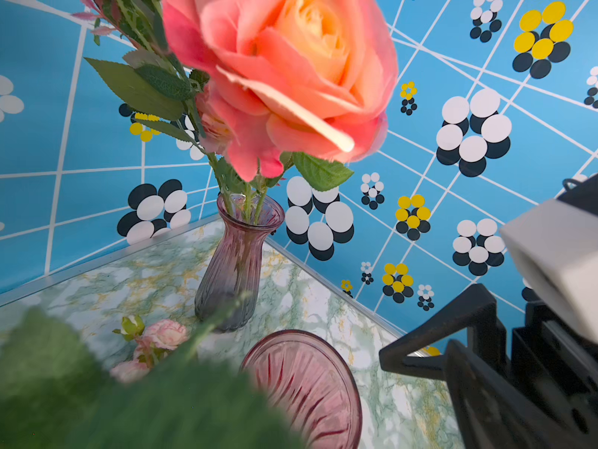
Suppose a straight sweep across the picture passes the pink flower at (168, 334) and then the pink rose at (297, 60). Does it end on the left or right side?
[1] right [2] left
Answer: 1
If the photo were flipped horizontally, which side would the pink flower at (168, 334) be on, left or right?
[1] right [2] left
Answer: 1
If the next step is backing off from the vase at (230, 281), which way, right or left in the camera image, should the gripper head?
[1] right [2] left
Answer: 1
